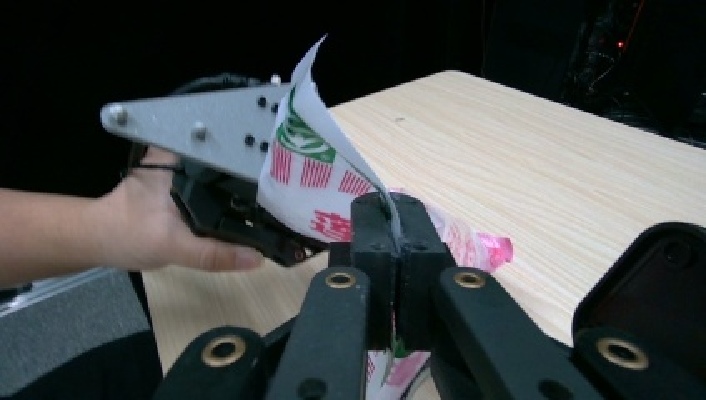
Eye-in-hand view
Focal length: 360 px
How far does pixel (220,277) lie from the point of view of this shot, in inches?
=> 12.9 in
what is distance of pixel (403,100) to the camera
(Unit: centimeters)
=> 60.2 cm
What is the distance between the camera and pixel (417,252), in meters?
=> 0.078 m
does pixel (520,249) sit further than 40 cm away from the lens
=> no
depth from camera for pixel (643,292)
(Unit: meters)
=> 0.130 m
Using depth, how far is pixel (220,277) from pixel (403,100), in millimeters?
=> 415 mm
